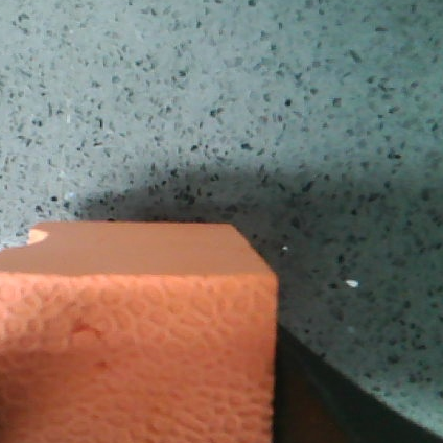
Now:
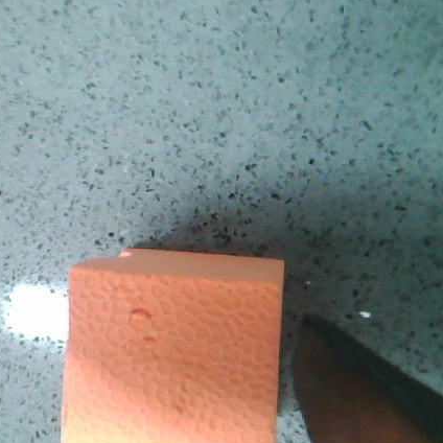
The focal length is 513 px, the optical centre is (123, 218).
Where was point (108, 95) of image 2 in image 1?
[44, 28]
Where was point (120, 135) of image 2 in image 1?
[60, 77]
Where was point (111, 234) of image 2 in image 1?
[54, 198]
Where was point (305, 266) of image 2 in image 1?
[282, 229]
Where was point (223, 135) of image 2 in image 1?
[183, 73]
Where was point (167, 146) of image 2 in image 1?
[117, 90]
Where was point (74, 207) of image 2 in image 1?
[9, 167]
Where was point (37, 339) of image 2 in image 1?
out of view
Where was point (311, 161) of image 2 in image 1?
[288, 102]
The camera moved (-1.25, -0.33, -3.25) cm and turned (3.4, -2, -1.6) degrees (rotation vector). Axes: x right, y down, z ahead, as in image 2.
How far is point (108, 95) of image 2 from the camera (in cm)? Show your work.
In image 1: (44, 28)
Lens distortion: small
Corrected for the turn = (44, 28) rotated by (-3.4, 2, 1.6) degrees = (68, 61)
Disparity in x = 68 - 108 = -40 px
Pixels from centre = 68 - 123 = -55 px
Depth = (focal length * move right - pixels from centre * move ahead) / disparity = (513 * (-1.25) - (-55) * (-3.25)) / (-40) = (-641.25 - 178.75) / (-40) = -820 / (-40) = 20.5 cm
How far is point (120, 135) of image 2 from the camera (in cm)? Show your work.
In image 1: (60, 77)
Lens distortion: small
Corrected for the turn = (60, 77) rotated by (-3.4, 2, 1.6) degrees = (82, 108)
Disparity in x = 82 - 120 = -38 px
Pixels from centre = 82 - 123 = -41 px
Depth = (focal length * move right - pixels from centre * move ahead) / disparity = (513 * (-1.25) - (-41) * (-3.25)) / (-38) = (-641.25 - 133.25) / (-38) = -774.5 / (-38) = 20.4 cm
